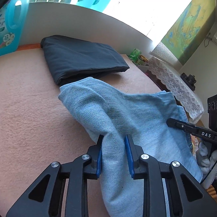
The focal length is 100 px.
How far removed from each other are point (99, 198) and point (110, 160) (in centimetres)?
6.9

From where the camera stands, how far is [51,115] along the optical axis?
0.479ft

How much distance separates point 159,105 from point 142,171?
0.17 meters

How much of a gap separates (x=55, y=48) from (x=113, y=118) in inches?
9.57

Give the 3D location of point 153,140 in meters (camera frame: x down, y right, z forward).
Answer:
(0.058, 0.080, 0.167)

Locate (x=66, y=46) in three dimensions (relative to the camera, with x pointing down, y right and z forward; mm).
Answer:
(-179, -126, 245)

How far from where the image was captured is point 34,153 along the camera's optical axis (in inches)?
3.90

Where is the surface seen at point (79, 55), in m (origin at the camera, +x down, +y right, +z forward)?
(-0.139, -0.078, 0.241)

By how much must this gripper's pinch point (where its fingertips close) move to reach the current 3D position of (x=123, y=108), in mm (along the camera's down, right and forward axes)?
(-38, 12, 17)

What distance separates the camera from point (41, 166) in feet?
0.31

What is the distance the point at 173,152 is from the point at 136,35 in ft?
2.17

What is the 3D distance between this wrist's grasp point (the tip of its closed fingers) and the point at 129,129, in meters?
0.02

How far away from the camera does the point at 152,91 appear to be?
381 millimetres

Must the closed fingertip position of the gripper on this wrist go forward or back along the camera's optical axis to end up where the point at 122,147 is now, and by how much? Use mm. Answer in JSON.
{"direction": "back", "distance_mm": 28}

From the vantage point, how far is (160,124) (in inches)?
7.68

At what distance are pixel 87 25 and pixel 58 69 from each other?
322mm

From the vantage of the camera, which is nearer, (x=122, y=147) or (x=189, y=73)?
(x=122, y=147)

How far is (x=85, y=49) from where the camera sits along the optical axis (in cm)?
28.5

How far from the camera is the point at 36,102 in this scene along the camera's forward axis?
0.474 ft

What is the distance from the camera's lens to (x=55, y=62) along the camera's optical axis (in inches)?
7.66

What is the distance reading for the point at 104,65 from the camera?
0.26 m

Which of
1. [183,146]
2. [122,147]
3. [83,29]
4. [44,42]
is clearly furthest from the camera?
[83,29]

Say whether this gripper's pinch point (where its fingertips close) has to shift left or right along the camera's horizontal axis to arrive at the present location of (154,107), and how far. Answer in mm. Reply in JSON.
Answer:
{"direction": "right", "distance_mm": 83}

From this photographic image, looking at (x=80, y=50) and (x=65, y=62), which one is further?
(x=80, y=50)

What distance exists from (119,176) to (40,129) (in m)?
0.12

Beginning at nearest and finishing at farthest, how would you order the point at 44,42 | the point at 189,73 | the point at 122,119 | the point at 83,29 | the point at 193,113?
the point at 122,119 < the point at 44,42 < the point at 83,29 < the point at 193,113 < the point at 189,73

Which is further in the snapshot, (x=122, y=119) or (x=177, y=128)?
(x=177, y=128)
